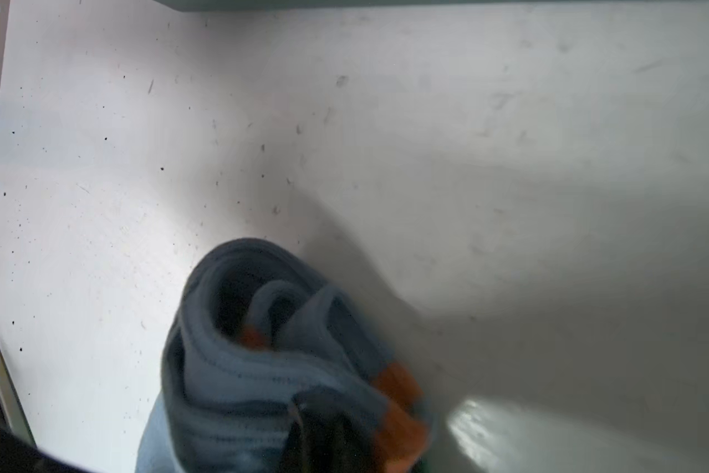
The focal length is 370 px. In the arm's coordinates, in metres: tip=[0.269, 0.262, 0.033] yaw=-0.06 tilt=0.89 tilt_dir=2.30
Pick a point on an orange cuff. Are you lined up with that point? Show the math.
Orange cuff: pixel (403, 416)
Going straight down, the gripper lands at: (364, 413)
Offset right in the picture ≈ 0.021 m
Offset up in the picture ≈ 0.007 m
Picture right, in the arm's axes = (cos(yaw), sin(yaw)) = (cos(-0.06), sin(-0.06)) = (0.998, -0.060)
Picture up, in the arm's axes = (-sin(yaw), cos(yaw)) = (0.060, 0.998)
Move = offset right × picture right + offset up × picture up = 0.021 × (0.998, -0.060) + 0.007 × (0.060, 0.998) = (0.021, 0.006) m
New position = tip + move = (0.269, 0.262) + (0.021, 0.006) = (0.290, 0.268) m
Length of the move = √(0.021² + 0.006²) = 0.022 m
Lined up (within 0.02 m)? 0.022 ≥ 0.02, so no
